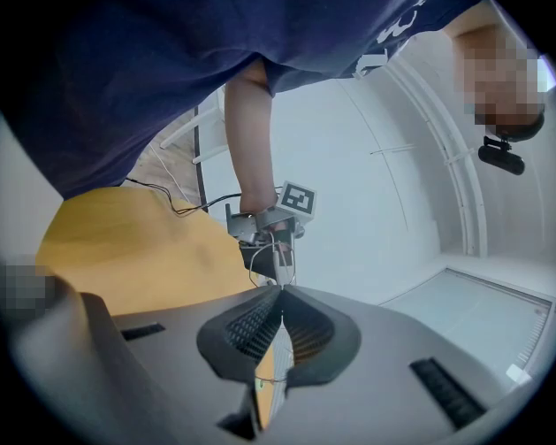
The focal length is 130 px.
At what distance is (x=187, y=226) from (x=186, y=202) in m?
0.09

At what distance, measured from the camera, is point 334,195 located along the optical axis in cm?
121.0

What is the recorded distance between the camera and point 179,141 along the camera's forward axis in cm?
127.8

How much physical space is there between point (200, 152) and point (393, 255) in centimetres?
261.4

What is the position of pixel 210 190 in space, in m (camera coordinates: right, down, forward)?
(-0.824, -0.389, 1.522)

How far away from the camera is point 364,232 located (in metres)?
1.15

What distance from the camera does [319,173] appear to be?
4.070 feet

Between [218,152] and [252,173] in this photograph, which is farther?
[218,152]

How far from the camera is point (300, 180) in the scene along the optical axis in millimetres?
1278

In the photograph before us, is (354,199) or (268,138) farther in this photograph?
(354,199)

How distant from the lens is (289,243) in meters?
0.20

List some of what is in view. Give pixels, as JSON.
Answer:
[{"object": "thin wire", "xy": [282, 251]}]

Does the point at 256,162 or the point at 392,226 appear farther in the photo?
the point at 392,226

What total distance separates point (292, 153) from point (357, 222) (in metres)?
0.95

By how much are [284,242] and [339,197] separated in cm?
118.6

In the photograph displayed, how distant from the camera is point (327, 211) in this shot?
4.005 ft

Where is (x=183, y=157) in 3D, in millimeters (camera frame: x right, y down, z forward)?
(-1129, -765, 1314)

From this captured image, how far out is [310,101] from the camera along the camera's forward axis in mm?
1248
